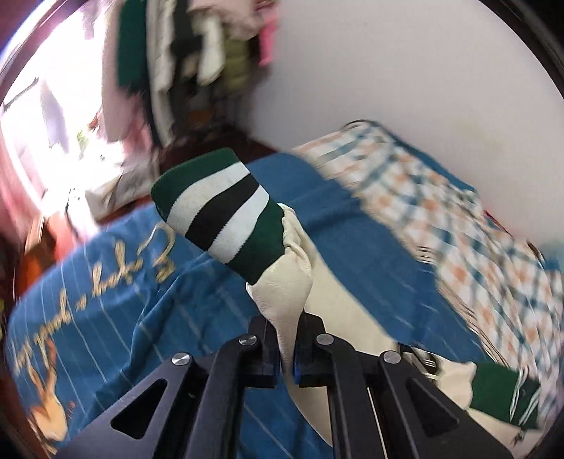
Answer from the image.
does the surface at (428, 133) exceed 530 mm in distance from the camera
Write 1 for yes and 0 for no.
1
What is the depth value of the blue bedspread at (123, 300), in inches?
10.2 in.
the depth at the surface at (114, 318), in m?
0.242 m.
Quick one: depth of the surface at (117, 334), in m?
0.230 m.
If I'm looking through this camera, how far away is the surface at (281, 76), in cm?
105.6 cm.
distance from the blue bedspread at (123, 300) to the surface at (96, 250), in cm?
13.4 cm.
